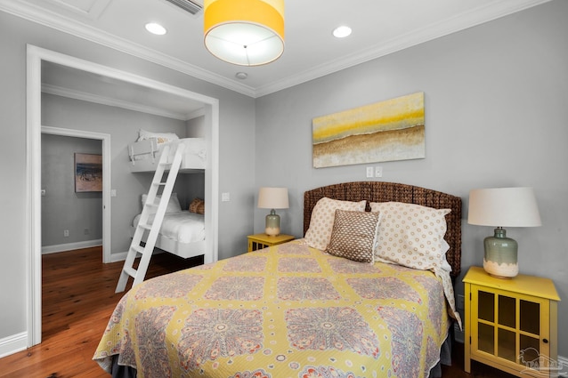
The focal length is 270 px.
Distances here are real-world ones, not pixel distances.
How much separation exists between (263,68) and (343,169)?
4.83 ft

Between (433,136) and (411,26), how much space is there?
3.12ft

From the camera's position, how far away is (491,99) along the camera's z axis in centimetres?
204

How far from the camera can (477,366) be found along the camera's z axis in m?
1.89

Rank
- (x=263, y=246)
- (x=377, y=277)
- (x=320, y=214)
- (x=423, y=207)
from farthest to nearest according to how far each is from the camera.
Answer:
(x=263, y=246)
(x=320, y=214)
(x=423, y=207)
(x=377, y=277)

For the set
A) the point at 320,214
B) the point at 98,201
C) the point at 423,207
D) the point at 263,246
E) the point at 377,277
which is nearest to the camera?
the point at 377,277

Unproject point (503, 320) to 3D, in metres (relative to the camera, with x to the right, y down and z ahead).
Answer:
(1.46, 0.88, 1.79)

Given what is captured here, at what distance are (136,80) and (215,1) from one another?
70.6 inches

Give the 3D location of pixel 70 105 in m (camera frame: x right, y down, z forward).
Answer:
(-3.27, -1.28, 4.11)

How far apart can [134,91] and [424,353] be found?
14.8ft

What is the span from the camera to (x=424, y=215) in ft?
6.78

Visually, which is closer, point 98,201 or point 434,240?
point 434,240

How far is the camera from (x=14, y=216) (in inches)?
80.1

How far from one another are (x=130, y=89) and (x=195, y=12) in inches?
91.5

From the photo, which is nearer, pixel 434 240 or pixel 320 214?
pixel 434 240

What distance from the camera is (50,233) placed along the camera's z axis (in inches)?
193

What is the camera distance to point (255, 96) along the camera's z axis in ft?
12.5

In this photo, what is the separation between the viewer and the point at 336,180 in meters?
2.94

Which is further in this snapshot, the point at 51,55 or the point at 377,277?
the point at 51,55

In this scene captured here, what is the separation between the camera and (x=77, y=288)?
3.28 metres

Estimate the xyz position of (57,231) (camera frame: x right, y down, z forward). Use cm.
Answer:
(-422, 80, 500)

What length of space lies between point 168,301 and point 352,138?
7.25 ft

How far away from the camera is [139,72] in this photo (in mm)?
2703
